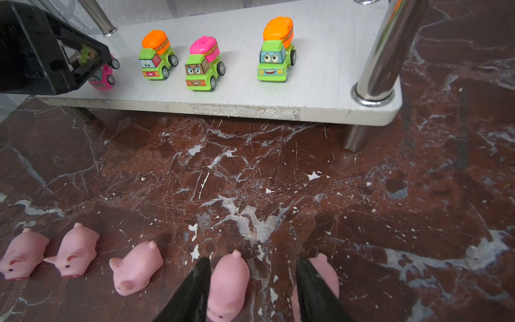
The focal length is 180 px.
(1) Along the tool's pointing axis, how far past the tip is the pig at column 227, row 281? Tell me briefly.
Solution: Something like 26 millimeters.
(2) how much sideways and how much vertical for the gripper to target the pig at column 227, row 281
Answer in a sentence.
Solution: It needs 17 millimeters to the left and 54 millimeters down.
